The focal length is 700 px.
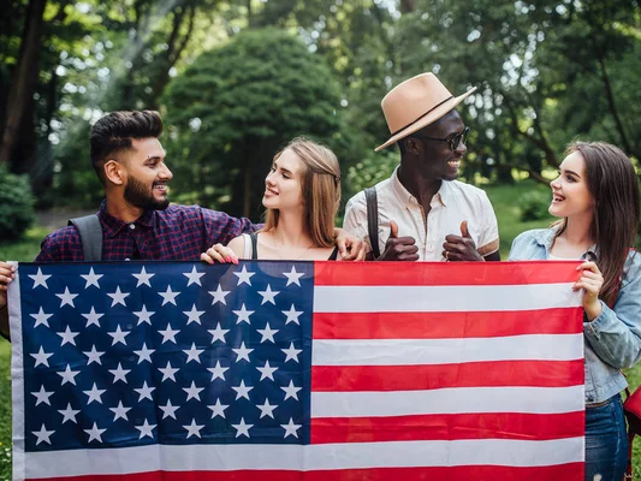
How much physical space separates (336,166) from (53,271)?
1520 mm

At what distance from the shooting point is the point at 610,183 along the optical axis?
3.19 meters

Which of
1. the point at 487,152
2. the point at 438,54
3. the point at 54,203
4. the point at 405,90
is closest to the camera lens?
the point at 405,90

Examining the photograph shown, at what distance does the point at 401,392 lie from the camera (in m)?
3.36

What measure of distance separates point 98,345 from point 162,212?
88cm

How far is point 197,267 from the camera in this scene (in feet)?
11.0

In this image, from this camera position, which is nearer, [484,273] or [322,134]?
[484,273]

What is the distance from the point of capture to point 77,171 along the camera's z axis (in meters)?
34.2

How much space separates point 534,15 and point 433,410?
15.2m

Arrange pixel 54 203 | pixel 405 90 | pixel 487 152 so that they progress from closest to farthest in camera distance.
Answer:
pixel 405 90 → pixel 487 152 → pixel 54 203

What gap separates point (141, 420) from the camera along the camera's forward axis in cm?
332

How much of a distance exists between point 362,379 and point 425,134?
54.1 inches

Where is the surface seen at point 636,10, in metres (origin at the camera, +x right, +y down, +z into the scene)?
(7.53, -5.48, 16.55)

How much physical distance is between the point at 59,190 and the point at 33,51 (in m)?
12.3

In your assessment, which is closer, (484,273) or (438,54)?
(484,273)

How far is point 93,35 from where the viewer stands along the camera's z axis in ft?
97.4

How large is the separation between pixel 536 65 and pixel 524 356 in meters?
13.8

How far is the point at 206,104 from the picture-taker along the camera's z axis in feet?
56.9

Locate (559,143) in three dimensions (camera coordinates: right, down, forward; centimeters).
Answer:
(805, -325, 2339)

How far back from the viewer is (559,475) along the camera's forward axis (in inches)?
129

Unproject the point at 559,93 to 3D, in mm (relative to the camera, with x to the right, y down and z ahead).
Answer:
(7269, -4474, 21132)

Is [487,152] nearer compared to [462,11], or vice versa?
[462,11]

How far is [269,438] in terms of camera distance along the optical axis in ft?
10.9
